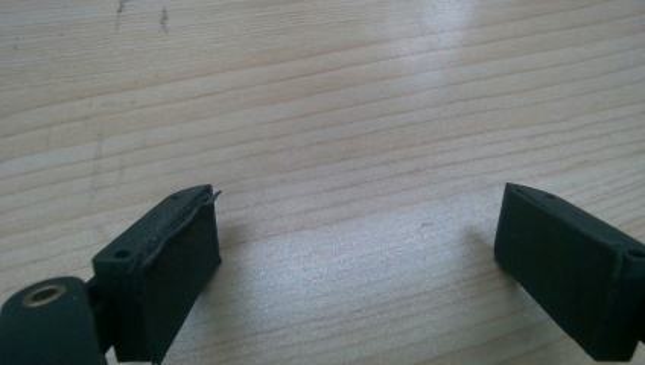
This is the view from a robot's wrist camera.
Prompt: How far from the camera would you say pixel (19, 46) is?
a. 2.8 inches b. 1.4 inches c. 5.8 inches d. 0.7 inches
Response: c

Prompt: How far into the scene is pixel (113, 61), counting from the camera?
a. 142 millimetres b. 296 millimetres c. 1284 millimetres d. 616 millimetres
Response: a

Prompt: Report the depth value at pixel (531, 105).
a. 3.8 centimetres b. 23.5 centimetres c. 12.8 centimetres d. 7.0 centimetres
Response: c

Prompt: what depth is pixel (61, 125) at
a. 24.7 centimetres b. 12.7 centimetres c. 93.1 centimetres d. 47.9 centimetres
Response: b

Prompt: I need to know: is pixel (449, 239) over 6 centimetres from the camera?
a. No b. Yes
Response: b

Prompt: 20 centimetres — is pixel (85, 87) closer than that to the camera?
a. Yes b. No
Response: a

